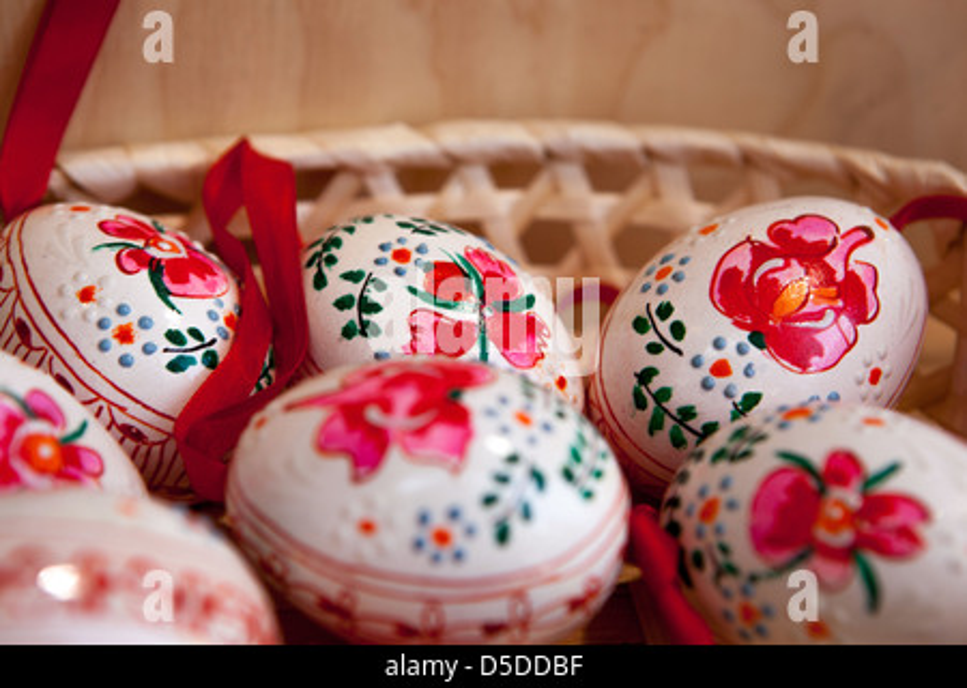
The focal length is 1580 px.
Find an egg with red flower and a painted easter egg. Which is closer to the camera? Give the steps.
Egg with red flower: at (757, 327), depth ~ 24.2 cm
Painted easter egg: at (433, 504), depth ~ 20.4 cm
Comparison: 20.4 < 24.2
Closer: painted easter egg
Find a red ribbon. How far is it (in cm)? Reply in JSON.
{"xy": [256, 317], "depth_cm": 25.0}
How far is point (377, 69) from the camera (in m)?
0.304
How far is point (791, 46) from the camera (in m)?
0.326
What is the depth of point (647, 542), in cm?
22.2
